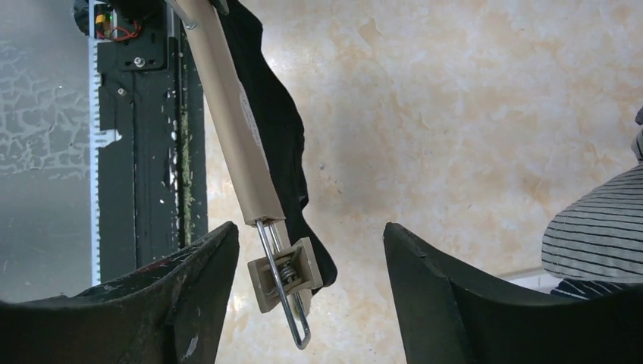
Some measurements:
1. Range to point 594,142 (inches)? Number only.
17.2
2. What's the straight distance from point 73,35 over to point 346,272 (inches)? Number only.
20.9
3. How far is point 346,272 from me, looking through this camera (inches)? Number only.
17.5
4. which is deeper point 174,261 or point 537,192
point 537,192
5. How far into the scene is point 408,240, counting from the camera (inches)? Number only.
4.6
6. depth from camera for point 607,277
Report lengths in inches. Number only.
7.3
